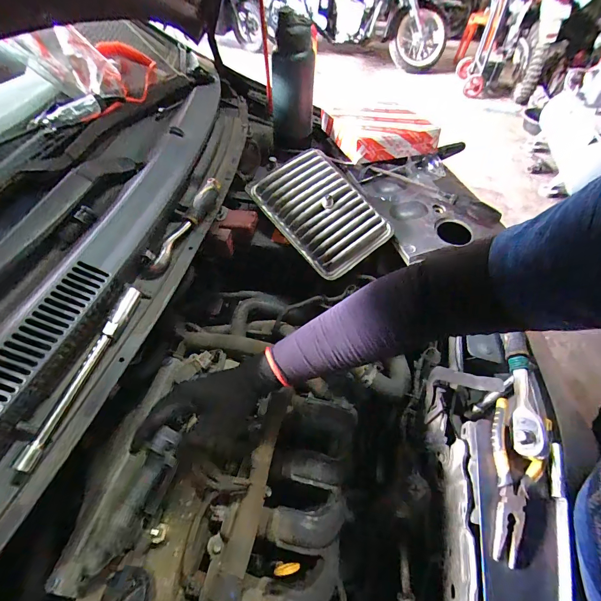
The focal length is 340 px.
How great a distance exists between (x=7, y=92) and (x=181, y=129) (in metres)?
0.335

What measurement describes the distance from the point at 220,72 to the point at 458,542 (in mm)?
1009

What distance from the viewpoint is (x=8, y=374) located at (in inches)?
12.42

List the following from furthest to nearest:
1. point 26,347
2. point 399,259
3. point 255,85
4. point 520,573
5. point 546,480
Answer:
point 255,85 > point 399,259 > point 546,480 > point 520,573 > point 26,347

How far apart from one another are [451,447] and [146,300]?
451mm

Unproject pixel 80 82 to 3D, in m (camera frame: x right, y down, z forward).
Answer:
(-0.343, -0.340, 0.531)

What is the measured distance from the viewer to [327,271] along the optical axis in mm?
585

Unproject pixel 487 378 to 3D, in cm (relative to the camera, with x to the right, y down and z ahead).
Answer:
(27.4, 11.4, 49.8)

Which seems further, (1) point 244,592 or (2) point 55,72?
(2) point 55,72

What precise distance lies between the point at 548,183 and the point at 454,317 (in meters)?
2.402

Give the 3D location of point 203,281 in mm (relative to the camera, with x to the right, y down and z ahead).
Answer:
(-203, -39, 709)

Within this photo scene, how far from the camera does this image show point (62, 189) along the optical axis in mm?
421

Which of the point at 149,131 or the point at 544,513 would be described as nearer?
the point at 544,513

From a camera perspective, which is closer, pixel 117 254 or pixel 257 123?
pixel 117 254

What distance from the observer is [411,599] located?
445mm

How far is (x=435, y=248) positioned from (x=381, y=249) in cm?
9.7

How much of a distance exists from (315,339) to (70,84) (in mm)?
554

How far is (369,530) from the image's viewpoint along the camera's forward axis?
728 millimetres

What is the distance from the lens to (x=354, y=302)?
0.409 meters

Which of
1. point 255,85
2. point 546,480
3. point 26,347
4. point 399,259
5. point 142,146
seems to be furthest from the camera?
point 255,85

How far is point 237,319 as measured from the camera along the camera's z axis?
0.654 m

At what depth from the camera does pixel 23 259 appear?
1.340 ft

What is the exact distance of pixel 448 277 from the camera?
1.168ft
